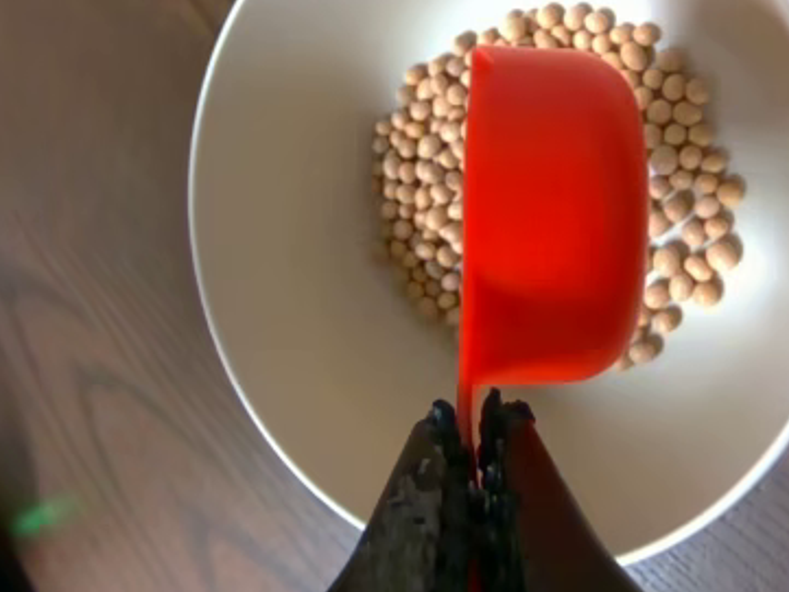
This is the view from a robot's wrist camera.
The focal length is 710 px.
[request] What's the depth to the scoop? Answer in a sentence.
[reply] From the lens, the scoop is about 98 millimetres away.
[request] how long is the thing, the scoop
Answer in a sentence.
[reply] The maximum extent of the scoop is roughly 50 millimetres.
